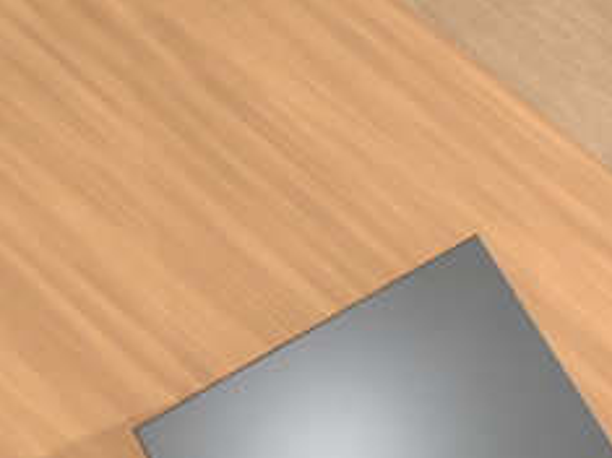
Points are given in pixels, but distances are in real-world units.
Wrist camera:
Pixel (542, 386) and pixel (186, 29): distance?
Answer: 213 mm
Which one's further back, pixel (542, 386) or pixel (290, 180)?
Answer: pixel (290, 180)
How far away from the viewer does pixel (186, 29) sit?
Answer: 312 mm
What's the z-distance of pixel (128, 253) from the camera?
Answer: 283 mm
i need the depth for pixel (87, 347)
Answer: 272 mm
